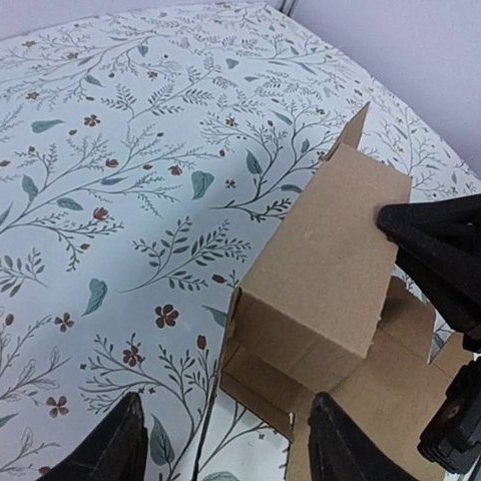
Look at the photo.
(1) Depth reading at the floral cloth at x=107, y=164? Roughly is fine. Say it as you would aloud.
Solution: two hundred seventy-five millimetres
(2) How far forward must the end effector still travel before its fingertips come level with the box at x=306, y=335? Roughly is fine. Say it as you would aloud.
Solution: forty-five millimetres
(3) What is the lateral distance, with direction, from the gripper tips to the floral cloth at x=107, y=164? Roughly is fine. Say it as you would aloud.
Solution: left by one hundred two millimetres
